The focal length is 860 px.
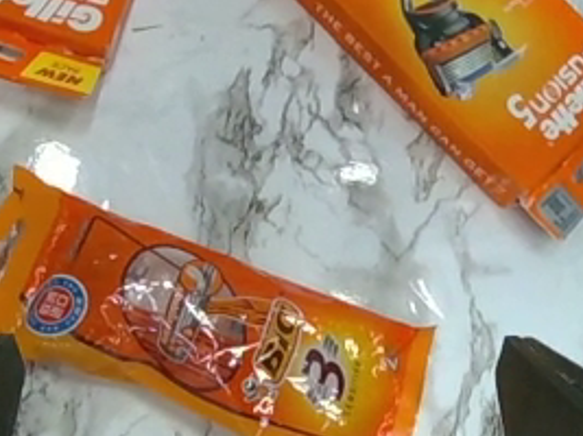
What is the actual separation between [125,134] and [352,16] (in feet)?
0.383

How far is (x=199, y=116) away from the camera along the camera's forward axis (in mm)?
382

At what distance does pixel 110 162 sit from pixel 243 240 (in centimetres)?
6.6

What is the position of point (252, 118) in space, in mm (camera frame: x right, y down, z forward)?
(-18, -45, 389)

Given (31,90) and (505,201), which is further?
(505,201)

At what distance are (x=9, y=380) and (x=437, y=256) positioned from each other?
0.899 ft

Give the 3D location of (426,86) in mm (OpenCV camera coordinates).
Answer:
(61, -60, 391)

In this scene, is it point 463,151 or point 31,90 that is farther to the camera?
point 463,151

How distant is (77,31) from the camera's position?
35.3 cm

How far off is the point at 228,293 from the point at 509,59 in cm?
18.5

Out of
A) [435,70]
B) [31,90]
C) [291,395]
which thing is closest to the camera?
[291,395]

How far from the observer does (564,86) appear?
16.34 inches

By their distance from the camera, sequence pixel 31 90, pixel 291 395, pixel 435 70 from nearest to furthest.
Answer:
pixel 291 395
pixel 31 90
pixel 435 70

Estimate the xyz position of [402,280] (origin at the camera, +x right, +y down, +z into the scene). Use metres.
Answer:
(0.050, 0.028, 0.384)

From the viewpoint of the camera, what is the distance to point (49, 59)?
35.1 centimetres

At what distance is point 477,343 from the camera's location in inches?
15.13

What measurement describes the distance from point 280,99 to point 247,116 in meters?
0.019

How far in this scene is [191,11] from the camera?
397 mm

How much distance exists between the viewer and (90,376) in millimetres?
334

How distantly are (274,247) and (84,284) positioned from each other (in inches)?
3.44

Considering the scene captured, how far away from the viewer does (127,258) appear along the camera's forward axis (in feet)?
1.084

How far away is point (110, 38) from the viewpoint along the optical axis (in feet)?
1.169
